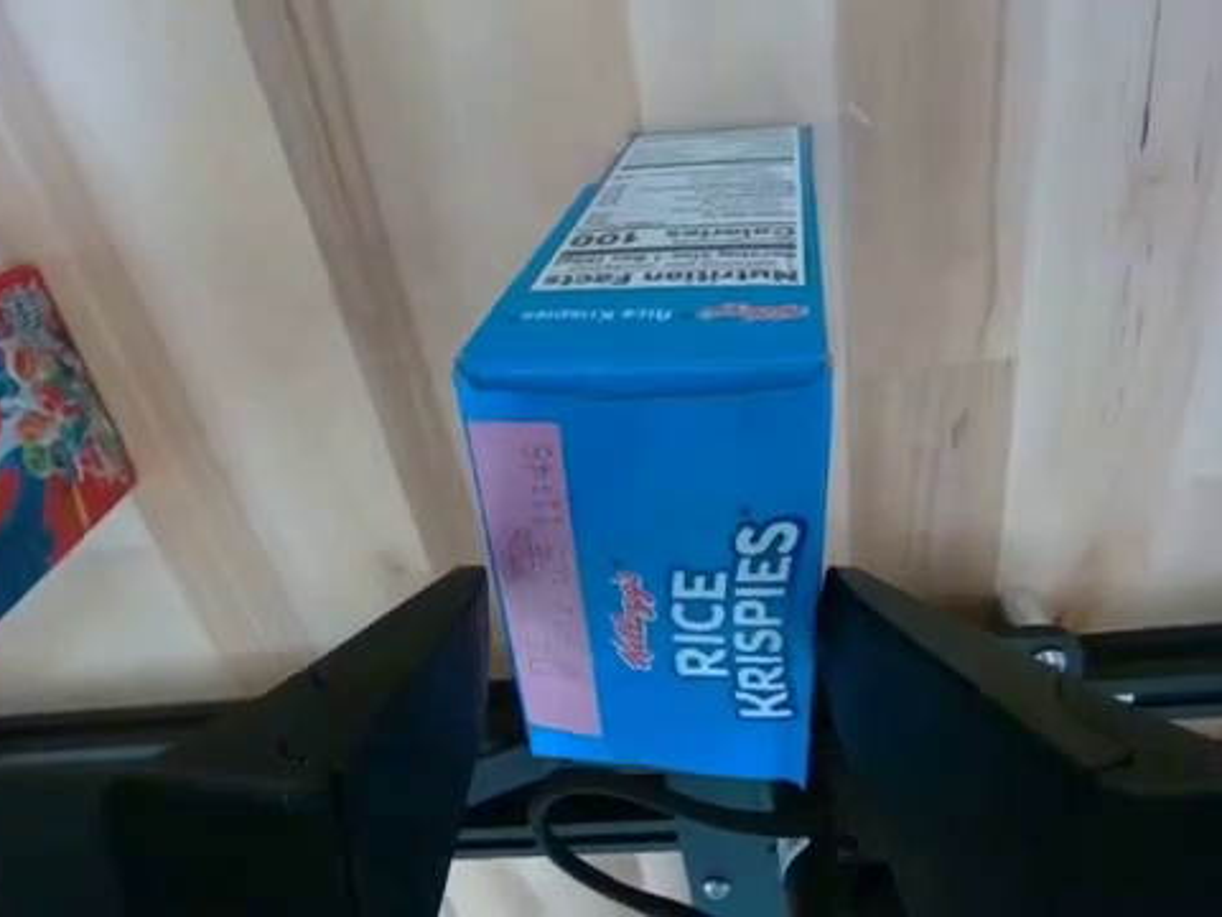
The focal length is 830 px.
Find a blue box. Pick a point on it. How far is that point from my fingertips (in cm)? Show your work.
Where the fingertips would meet: pixel (662, 604), depth ≈ 10.9 cm
Blue box: pixel (642, 373), depth ≈ 8.2 cm
Forward = object depth − fingertip depth = 8.2 − 10.9 = -2.7 cm
Right of the fingertips ≈ -0.5 cm
Down from the fingertips ≈ -2.7 cm
Straight-line distance = √(forward² + right² + down²) = √((-2.7)² + (-0.5)² + (-2.7)²) = 3.9 cm
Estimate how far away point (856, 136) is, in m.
0.16
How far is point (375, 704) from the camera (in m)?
0.07
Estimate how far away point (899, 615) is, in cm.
8.9
